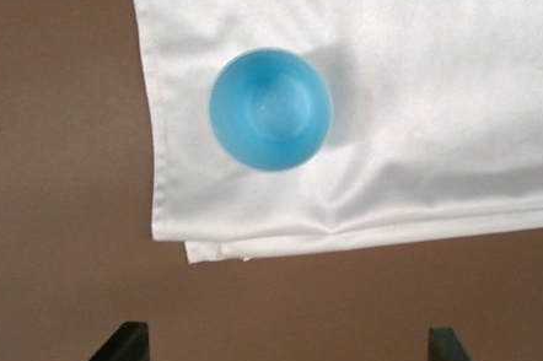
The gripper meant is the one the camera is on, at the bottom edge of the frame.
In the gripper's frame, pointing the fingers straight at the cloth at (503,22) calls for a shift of 6 inches right and 6 inches up.
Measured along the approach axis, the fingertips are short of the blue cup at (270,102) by 6 inches.
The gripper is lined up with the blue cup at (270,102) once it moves 1 inch left and 4 inches up.
